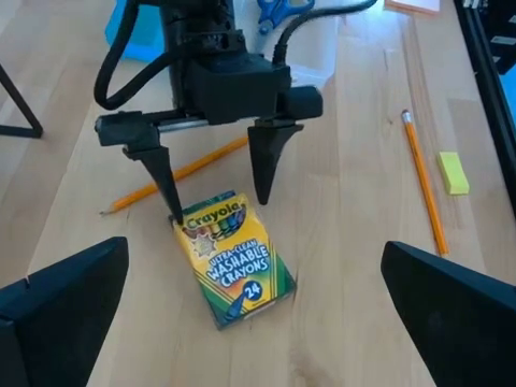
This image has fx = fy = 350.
Operator: Am I to the right of the thin orange wooden pencil at (442, 246), meaning I should slide left?
Robot: No.
Operator: Up or down from the gripper's aim in the wrist cam: how far to the yellow-green crayon box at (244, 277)?
Robot: Moving 10 cm down aligns it.
Operator: Determine the axial distance between the fingertips and the yellow-green crayon box.
Robot: 15 cm or so.
